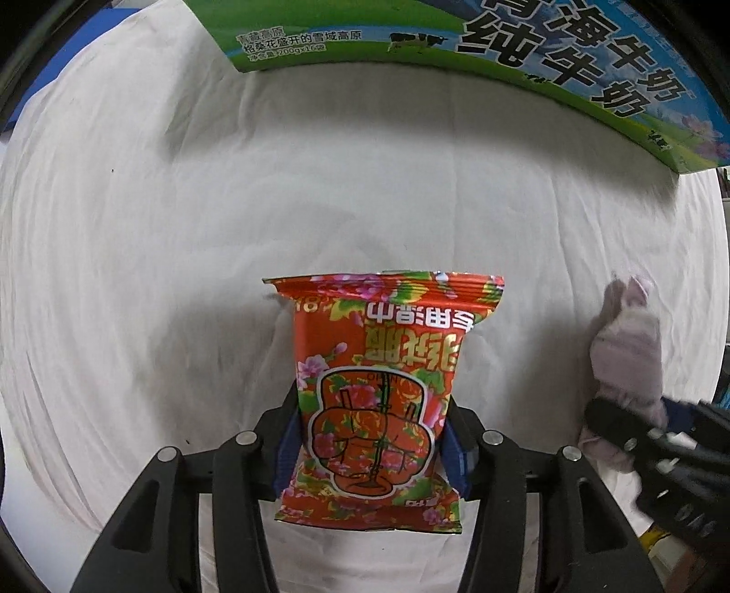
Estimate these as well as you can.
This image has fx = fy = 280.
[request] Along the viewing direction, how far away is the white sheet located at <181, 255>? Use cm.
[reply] It's 9.8 centimeters away.
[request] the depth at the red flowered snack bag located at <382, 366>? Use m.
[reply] Its depth is about 0.085 meters.
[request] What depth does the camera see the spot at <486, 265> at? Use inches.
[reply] 3.9 inches or so.
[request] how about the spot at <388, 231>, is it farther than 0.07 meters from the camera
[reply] Yes.
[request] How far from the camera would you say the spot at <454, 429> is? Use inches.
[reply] 3.2 inches from the camera.
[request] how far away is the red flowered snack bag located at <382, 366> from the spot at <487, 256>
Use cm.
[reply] Around 5.8 centimeters.
